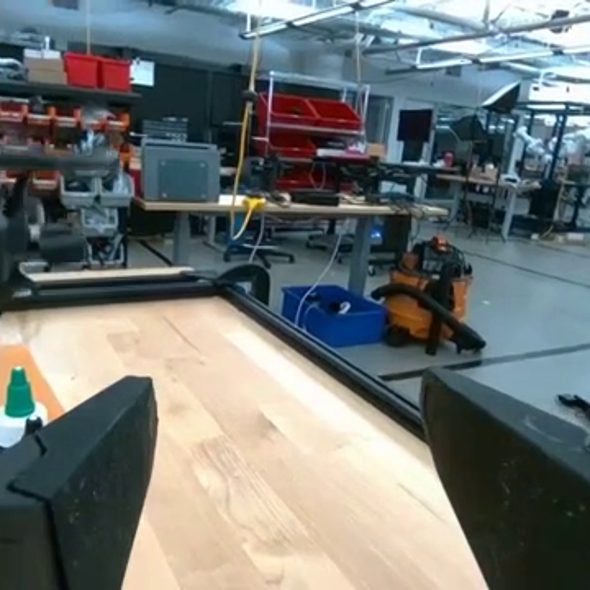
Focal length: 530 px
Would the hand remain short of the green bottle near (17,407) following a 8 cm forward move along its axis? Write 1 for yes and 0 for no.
1
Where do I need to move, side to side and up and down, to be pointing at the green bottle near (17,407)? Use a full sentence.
Along its own axes, the gripper should go toward the green bottle near (17,407) by 13.3 cm to the left and 10.1 cm down.
